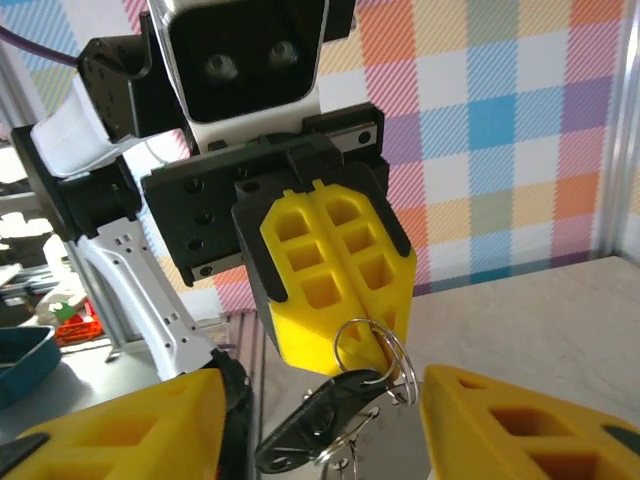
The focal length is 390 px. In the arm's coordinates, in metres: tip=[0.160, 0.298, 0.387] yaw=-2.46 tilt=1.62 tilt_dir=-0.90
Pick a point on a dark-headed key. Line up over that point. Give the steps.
Dark-headed key: at (319, 412)
Spot straight below the gripper: (330, 434)
Gap right in the image ≈ -0.002 m
Gap up in the image ≈ 0.005 m
Image right, in the arm's axes = (cos(yaw), sin(yaw)) = (cos(-2.46), sin(-2.46)) = (-0.777, -0.630)
Image up, in the arm's axes = (-sin(yaw), cos(yaw)) = (0.630, -0.777)
Move = gap right × image right + gap up × image up = -0.002 × (-0.777, -0.630) + 0.005 × (0.630, -0.777) = (0.005, -0.003) m
Target = tip + move = (0.160, 0.298) + (0.005, -0.003) = (0.165, 0.295) m
Length of the move = √(0.005² + (-0.003)²) = 0.006 m
Lined up before the move (within 0.02 m)? 0.006 < 0.02, so yes
